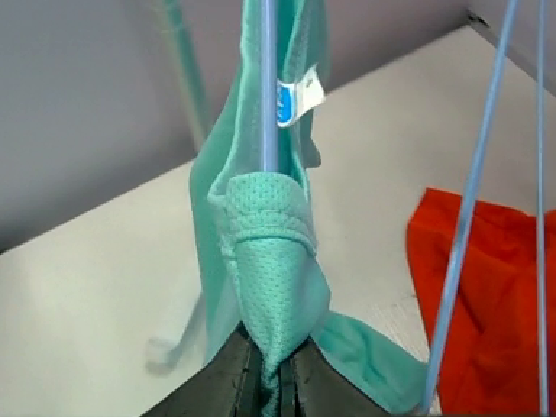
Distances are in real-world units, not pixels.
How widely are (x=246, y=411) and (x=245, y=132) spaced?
0.062 metres

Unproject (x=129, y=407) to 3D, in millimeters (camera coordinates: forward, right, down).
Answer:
(528, -141, 189)

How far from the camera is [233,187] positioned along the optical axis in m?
0.116

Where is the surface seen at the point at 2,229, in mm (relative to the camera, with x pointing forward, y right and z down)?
(677, -331, 25)

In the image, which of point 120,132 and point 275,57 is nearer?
point 275,57

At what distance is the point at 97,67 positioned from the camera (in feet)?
1.942

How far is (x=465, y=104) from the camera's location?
2.301 feet

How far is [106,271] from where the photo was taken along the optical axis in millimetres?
624

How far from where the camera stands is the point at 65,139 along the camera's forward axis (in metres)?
0.634

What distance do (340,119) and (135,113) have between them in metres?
0.246

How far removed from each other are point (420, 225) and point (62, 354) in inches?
15.43

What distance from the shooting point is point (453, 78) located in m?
0.730

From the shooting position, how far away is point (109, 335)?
0.576 m

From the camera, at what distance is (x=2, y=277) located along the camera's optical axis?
25.03 inches

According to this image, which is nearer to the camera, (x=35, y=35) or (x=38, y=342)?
(x=35, y=35)

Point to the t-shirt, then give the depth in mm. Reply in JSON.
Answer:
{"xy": [270, 243], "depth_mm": 113}

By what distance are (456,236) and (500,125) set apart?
0.185m

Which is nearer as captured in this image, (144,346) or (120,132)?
(144,346)
